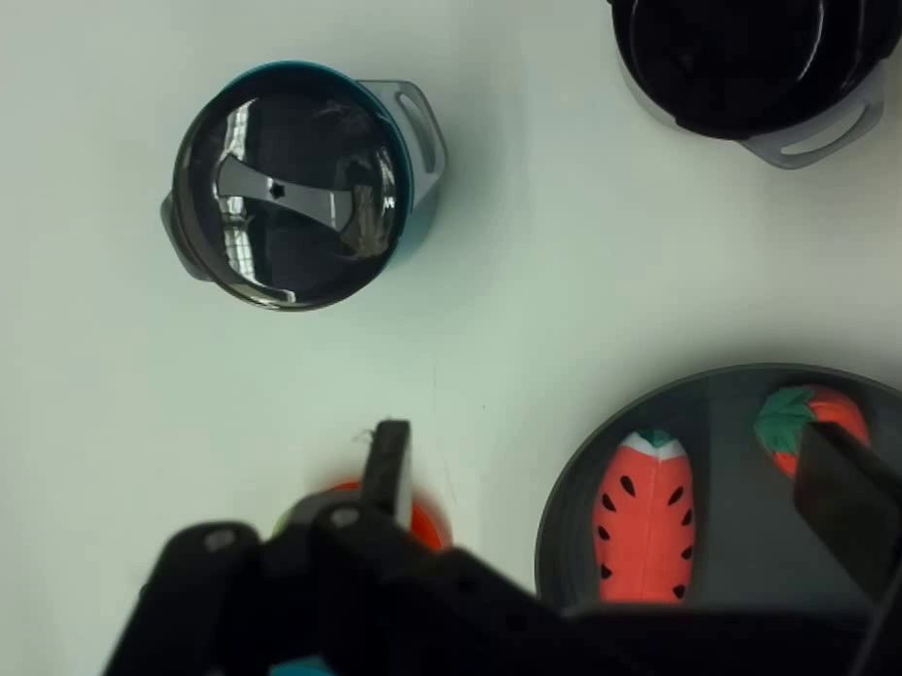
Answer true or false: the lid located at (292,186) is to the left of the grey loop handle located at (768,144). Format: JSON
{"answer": "true"}
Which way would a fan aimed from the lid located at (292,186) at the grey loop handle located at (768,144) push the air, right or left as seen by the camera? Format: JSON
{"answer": "right"}
